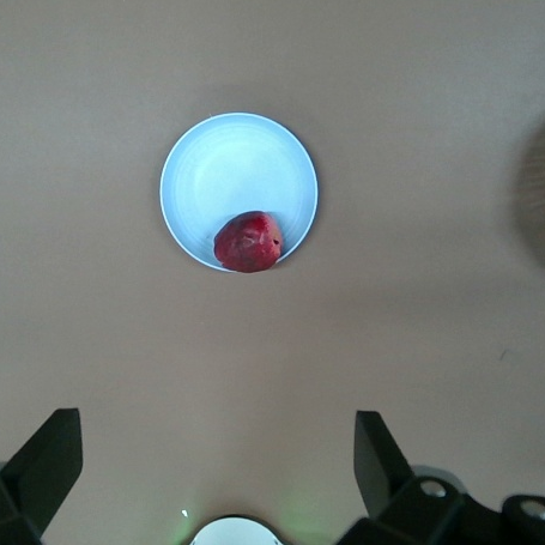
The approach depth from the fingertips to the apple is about 39.7 cm.
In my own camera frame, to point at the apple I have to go up.
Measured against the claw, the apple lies right.
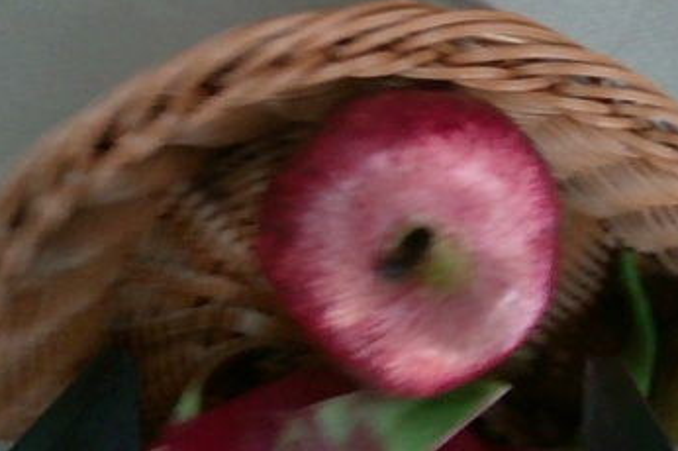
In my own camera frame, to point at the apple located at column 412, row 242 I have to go up.
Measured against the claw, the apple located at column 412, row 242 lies right.
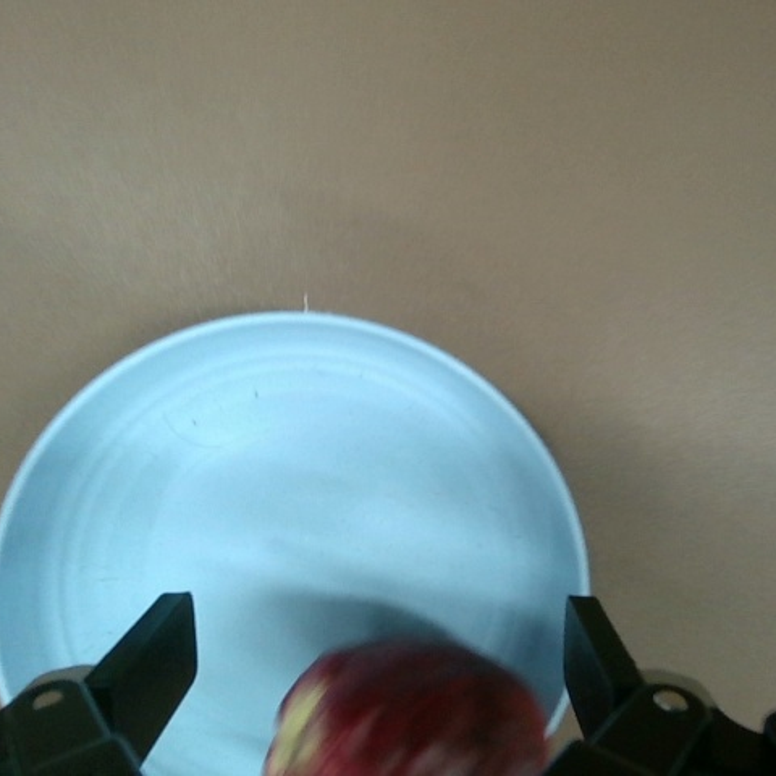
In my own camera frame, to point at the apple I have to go down.
